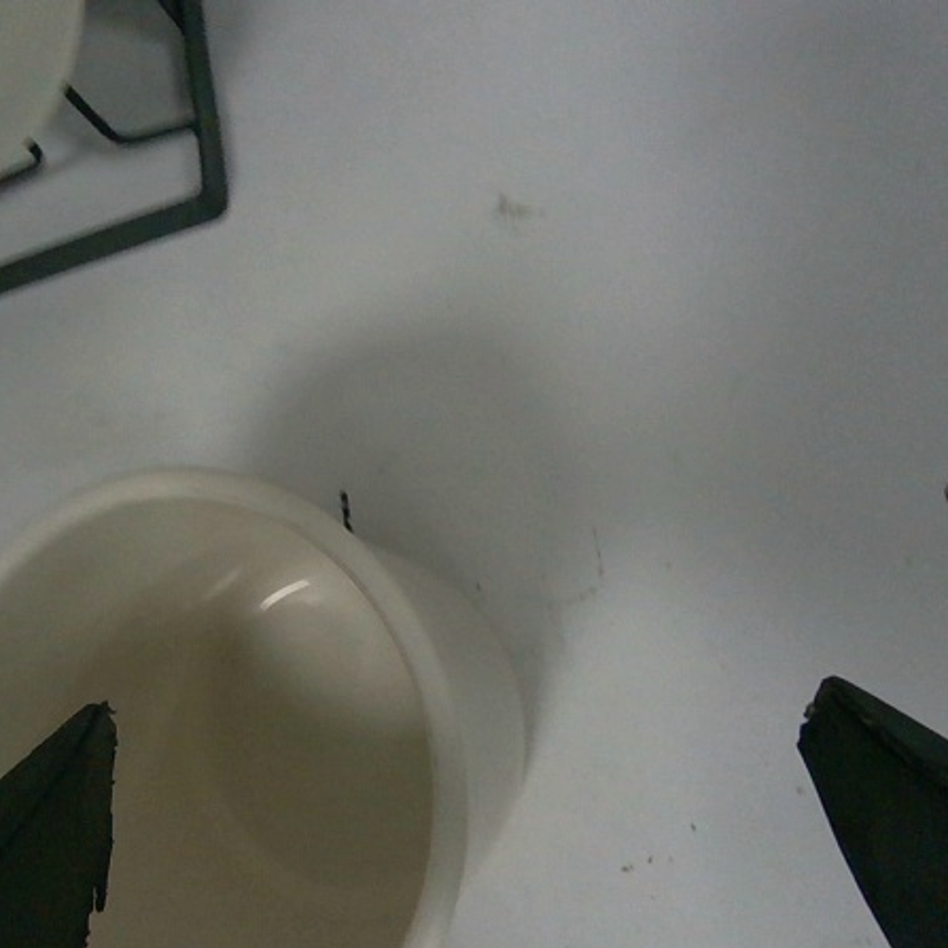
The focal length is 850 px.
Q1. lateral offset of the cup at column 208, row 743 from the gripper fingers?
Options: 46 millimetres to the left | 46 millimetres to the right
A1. 46 millimetres to the left

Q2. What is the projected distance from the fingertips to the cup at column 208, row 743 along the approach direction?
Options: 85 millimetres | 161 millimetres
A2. 85 millimetres

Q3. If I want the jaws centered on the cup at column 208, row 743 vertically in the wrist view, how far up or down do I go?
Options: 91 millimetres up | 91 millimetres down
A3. 91 millimetres down

